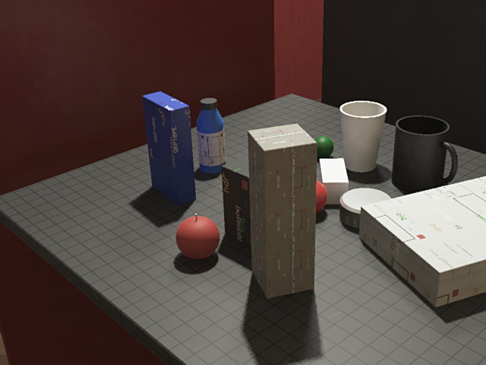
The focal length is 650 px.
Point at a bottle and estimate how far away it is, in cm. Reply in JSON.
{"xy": [210, 138], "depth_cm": 119.1}
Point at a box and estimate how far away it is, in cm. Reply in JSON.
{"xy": [170, 147], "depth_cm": 107.4}
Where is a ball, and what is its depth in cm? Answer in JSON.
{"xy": [324, 147], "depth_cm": 124.1}
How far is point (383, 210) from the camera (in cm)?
96.5
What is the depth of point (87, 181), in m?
1.211
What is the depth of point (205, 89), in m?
1.513
